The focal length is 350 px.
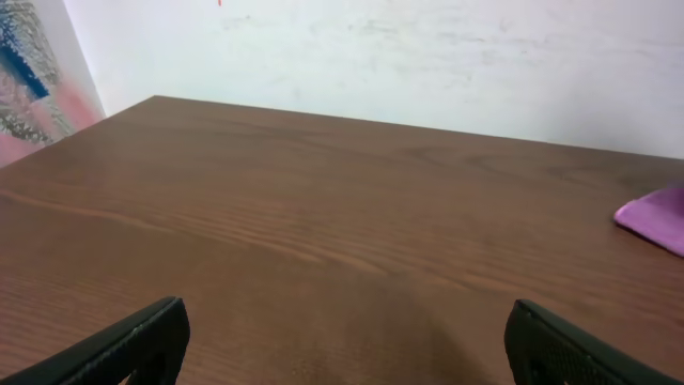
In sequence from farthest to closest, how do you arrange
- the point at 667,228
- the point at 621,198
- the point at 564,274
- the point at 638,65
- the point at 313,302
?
the point at 638,65, the point at 621,198, the point at 667,228, the point at 564,274, the point at 313,302

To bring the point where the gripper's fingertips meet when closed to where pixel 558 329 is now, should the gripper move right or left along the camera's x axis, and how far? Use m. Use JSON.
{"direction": "right", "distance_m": 0.047}

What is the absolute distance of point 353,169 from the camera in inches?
19.02

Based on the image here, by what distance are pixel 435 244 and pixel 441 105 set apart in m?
0.335

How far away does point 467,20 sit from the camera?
0.537 m

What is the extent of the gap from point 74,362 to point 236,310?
241 mm

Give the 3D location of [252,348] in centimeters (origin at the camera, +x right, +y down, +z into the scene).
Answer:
(-6.9, 11.6, 26.0)

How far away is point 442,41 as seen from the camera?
561mm

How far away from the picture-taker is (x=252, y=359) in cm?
25.2

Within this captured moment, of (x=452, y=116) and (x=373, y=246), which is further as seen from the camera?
(x=452, y=116)

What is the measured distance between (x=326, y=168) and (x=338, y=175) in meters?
0.025

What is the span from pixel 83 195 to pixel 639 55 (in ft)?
2.554

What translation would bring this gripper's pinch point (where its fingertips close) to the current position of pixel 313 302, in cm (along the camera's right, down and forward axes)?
(-2.5, 5.9, 20.1)

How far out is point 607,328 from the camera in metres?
0.279

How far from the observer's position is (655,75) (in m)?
0.507

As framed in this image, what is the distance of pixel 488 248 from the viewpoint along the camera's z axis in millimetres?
356

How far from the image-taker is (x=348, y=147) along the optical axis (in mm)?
539

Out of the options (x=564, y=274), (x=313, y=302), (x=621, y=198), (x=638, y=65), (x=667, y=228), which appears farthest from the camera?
(x=638, y=65)

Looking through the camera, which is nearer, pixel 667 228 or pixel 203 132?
pixel 667 228

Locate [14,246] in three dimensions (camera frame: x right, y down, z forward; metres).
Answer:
(-0.328, 0.053, 0.341)

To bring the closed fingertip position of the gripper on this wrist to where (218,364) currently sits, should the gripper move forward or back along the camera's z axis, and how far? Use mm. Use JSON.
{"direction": "forward", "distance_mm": 154}

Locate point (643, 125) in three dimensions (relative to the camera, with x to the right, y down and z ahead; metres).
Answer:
(0.473, -0.107, 0.542)

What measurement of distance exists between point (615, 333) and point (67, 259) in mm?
488

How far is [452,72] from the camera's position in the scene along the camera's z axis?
1.900 feet

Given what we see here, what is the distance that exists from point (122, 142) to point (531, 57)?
65.1 centimetres

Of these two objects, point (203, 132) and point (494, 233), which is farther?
point (203, 132)

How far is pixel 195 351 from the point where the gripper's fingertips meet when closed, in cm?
21.2
